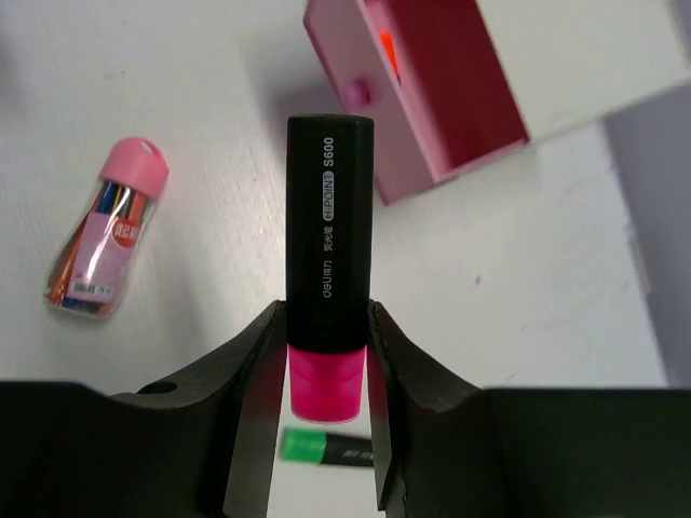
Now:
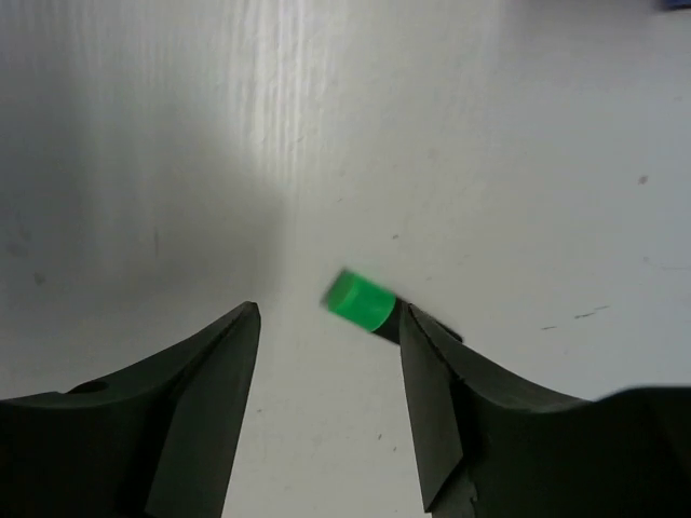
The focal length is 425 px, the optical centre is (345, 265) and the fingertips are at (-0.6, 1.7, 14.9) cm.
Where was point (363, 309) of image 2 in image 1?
[303, 448]
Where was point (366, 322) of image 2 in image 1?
[311, 457]
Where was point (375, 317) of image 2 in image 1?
[315, 452]
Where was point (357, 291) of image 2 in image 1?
[294, 437]
